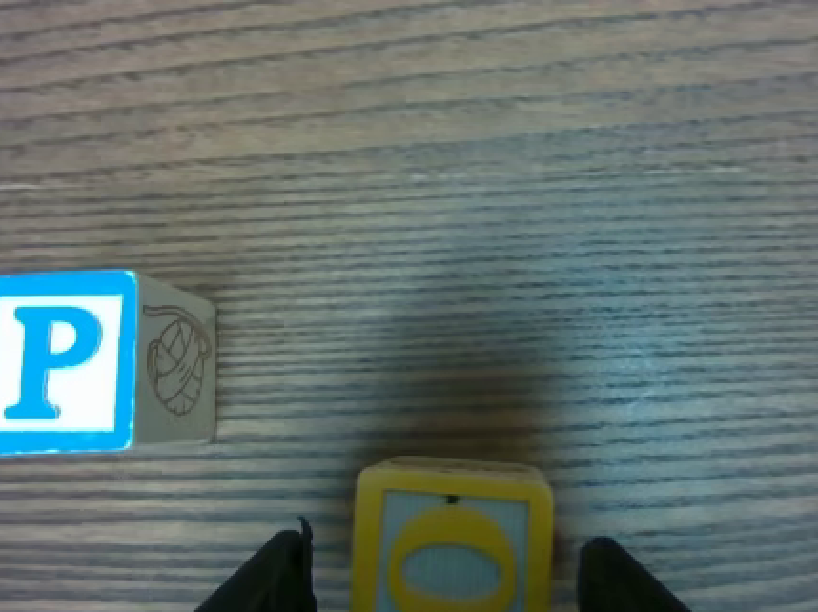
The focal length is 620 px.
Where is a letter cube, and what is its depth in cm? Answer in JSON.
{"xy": [92, 342], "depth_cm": 10.0}
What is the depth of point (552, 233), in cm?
12.8
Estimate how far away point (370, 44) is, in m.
0.14
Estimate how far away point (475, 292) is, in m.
0.13
